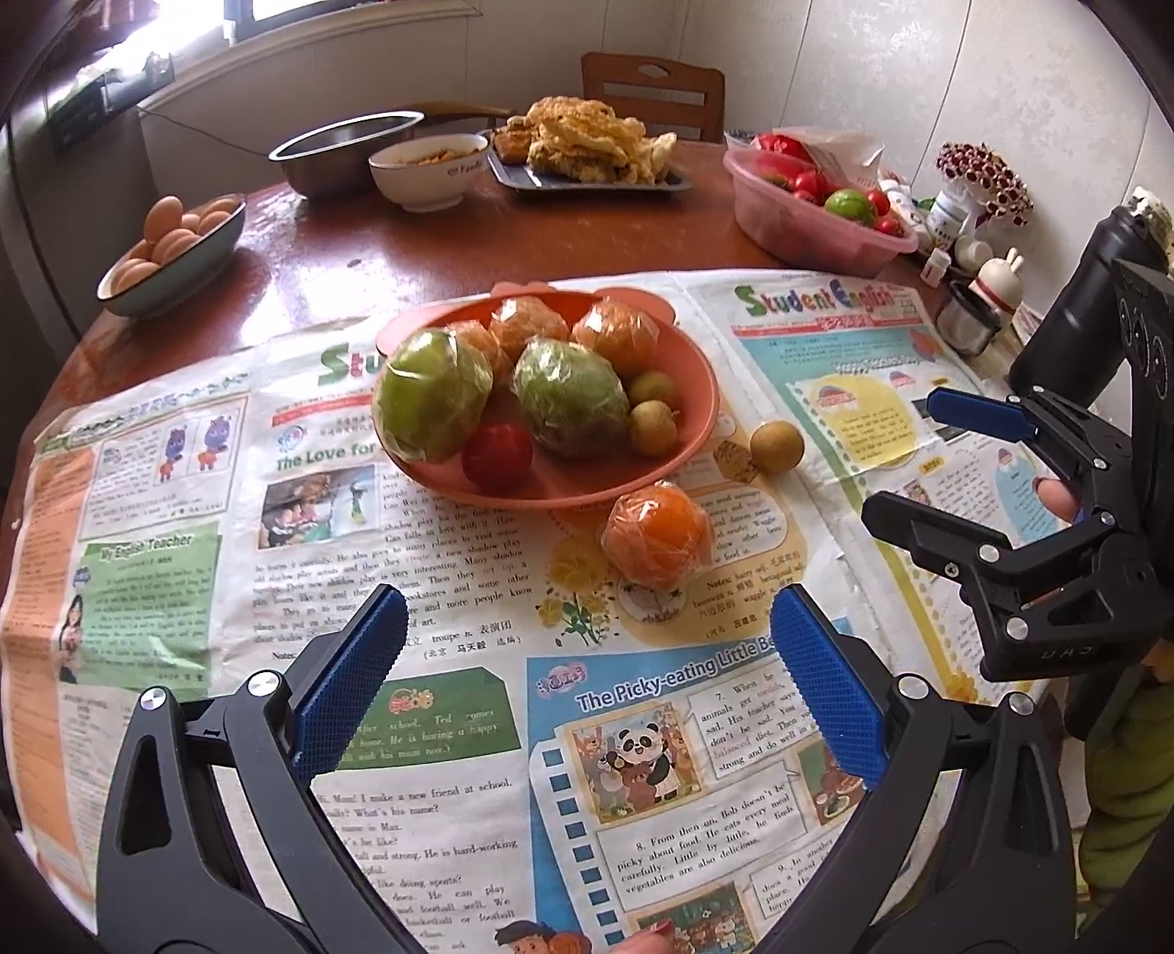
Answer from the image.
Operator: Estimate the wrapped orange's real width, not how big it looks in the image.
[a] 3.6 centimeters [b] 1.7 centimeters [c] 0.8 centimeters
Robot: [a]
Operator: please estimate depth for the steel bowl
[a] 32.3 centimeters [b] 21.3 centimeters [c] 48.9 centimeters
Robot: [a]
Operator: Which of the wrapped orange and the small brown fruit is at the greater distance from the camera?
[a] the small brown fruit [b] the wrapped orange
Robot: [a]
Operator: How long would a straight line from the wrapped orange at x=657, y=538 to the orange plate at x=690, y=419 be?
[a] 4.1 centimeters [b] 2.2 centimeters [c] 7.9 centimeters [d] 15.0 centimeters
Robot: [c]
